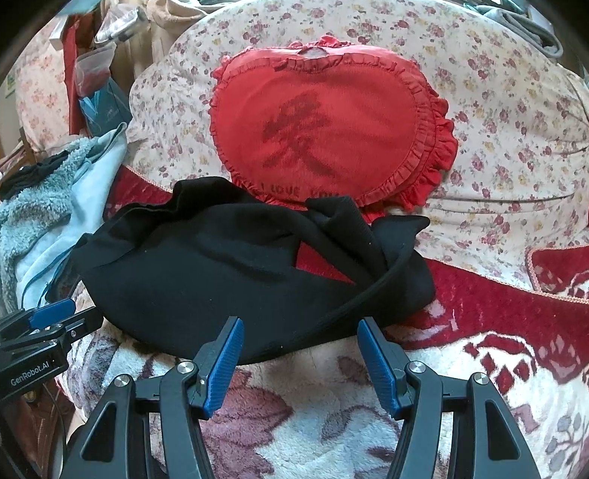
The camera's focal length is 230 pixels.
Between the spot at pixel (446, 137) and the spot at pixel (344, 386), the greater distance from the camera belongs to the spot at pixel (446, 137).
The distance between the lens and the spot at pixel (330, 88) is 27.0 centimeters.
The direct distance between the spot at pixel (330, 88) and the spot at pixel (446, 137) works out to 19.0 centimeters.
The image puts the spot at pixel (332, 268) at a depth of 24.6 centimeters.
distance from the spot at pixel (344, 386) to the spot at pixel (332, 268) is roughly 12.5 centimeters
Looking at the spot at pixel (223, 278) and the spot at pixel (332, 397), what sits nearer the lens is the spot at pixel (332, 397).
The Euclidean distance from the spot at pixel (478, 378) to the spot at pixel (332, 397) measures 12.2 centimeters.
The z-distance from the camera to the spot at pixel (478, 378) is 5.5 centimeters.
